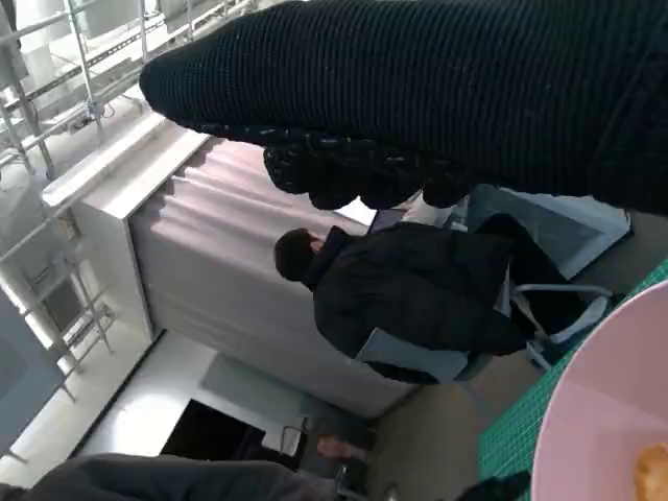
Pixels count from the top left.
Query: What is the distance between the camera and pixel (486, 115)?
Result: Roughly 2.6 in
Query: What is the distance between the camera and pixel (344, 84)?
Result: Roughly 2.7 in
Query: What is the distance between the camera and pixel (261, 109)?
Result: Roughly 3.0 in
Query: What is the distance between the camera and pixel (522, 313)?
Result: Roughly 51.4 in
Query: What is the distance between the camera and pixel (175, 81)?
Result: Roughly 3.2 in
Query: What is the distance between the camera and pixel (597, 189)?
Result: Roughly 2.5 in
